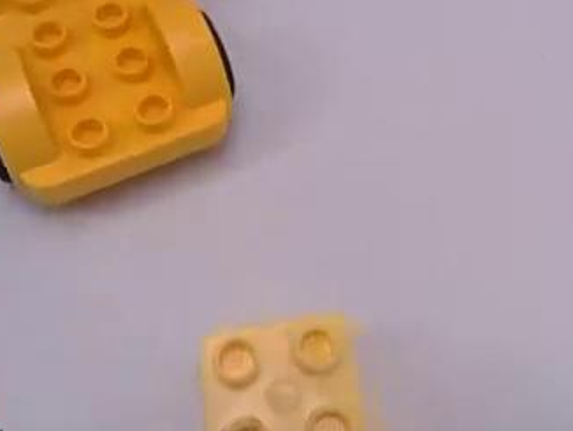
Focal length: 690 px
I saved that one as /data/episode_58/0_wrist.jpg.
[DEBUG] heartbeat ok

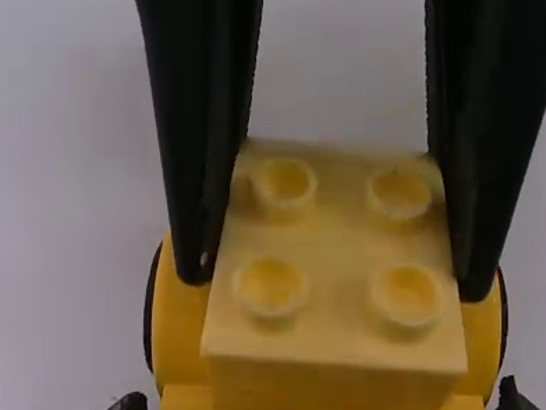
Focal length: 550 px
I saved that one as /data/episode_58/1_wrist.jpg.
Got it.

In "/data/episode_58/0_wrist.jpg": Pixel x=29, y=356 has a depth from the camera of 16.1 cm.
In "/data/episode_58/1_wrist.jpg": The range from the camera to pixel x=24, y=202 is 14.0 cm.
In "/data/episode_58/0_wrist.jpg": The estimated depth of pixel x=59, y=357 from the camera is 16.2 cm.
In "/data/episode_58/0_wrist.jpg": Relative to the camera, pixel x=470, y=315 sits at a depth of 16.9 cm.
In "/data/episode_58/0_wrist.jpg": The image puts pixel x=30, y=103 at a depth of 15.3 cm.
